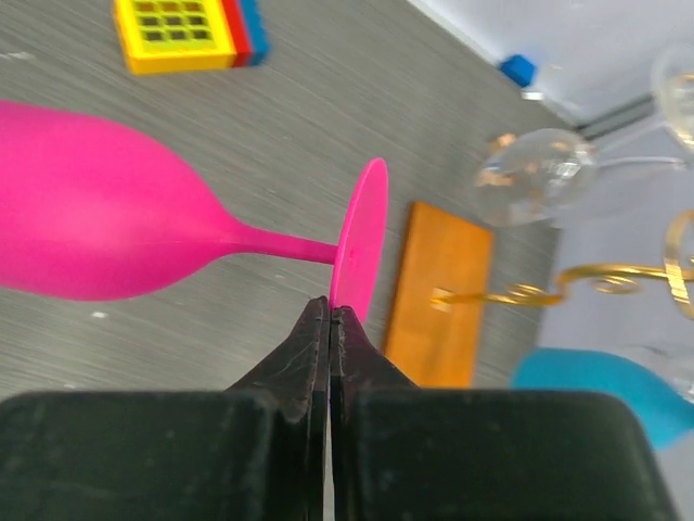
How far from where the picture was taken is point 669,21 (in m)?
0.569

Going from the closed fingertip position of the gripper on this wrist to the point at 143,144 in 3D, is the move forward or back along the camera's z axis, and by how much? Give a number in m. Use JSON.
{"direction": "forward", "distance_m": 0.034}

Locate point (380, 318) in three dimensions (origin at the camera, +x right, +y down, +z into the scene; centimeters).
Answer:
(3.8, 6.6, 53.5)

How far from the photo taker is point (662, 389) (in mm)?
305

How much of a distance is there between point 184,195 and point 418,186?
0.440m

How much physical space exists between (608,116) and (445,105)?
298mm

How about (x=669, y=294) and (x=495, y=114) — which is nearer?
(x=669, y=294)

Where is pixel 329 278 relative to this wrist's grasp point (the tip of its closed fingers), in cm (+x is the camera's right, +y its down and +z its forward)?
(-1.4, 0.2, 36.6)

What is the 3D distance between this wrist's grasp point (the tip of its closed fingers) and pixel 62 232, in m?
0.105

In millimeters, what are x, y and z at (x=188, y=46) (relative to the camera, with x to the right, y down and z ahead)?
(-152, -206, 445)

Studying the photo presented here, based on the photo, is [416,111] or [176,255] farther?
[416,111]

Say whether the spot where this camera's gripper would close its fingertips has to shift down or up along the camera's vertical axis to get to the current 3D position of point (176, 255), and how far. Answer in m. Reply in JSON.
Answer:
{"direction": "up", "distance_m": 0.019}

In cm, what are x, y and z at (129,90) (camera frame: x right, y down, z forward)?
(-21.0, -16.4, 44.6)

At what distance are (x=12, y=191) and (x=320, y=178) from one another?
1.240ft

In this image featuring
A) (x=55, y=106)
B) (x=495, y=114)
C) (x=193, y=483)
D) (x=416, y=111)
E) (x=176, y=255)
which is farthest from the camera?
(x=495, y=114)

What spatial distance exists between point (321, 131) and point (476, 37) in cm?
30.0

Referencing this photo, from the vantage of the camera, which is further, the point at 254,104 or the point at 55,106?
the point at 254,104

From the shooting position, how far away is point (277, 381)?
0.085 metres

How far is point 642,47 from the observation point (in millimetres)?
613

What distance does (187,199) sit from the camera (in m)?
0.179

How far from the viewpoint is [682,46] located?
0.593 meters

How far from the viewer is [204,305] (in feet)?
1.482

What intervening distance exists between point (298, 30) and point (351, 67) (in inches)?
2.94

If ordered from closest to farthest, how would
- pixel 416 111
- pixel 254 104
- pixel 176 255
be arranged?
pixel 176 255 → pixel 254 104 → pixel 416 111

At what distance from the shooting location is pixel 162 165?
0.594 ft

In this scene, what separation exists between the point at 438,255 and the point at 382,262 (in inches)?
2.74

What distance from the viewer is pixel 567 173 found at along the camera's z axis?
0.351 meters
